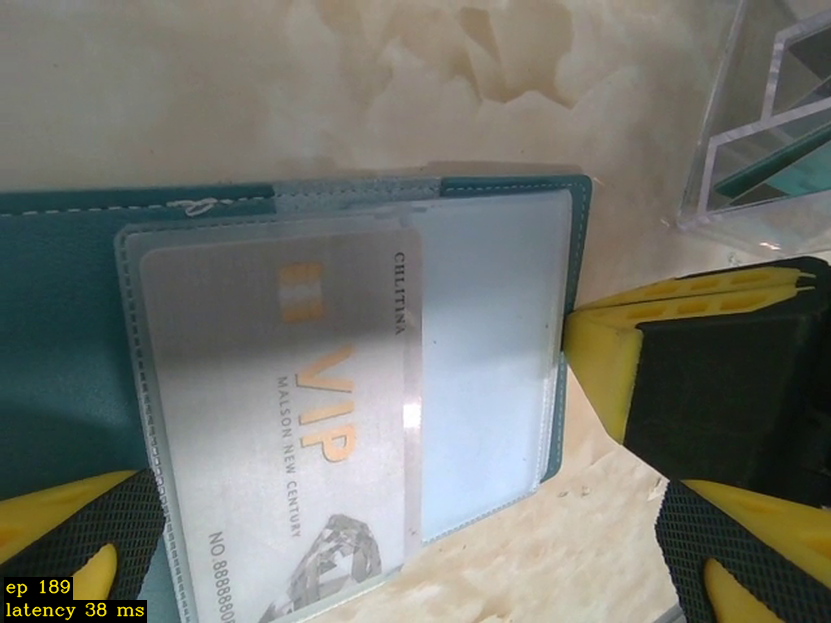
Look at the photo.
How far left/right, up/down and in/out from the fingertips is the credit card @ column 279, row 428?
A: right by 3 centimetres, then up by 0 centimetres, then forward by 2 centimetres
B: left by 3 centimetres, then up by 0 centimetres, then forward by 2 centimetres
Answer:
B
